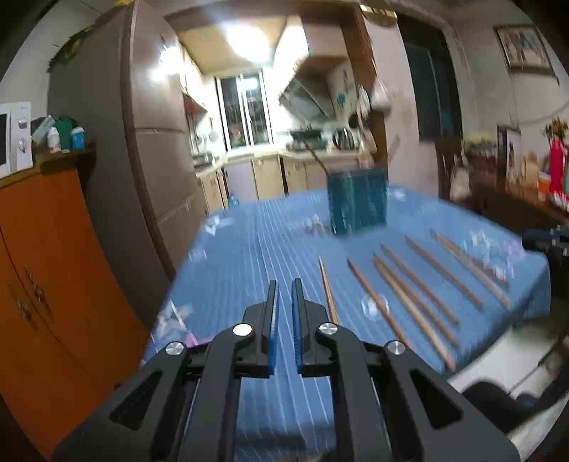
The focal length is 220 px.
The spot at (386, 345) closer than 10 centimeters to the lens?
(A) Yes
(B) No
A
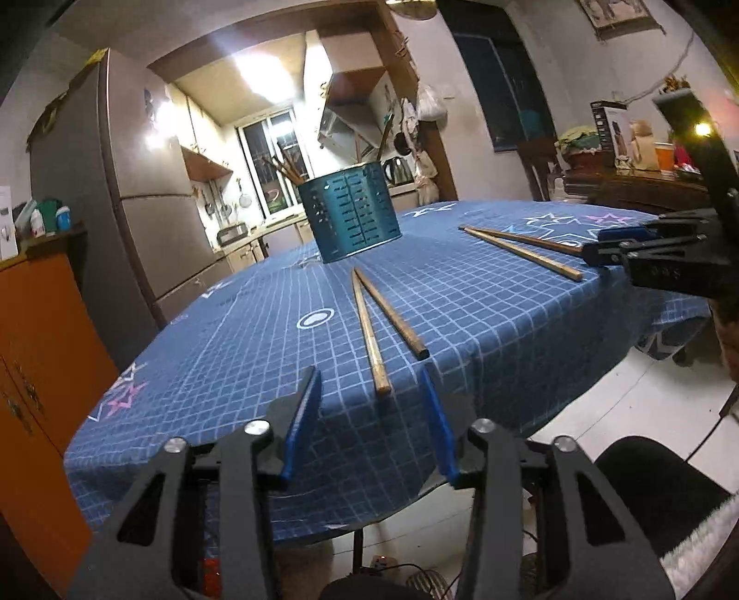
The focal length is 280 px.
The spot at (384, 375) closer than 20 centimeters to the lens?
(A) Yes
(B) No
A
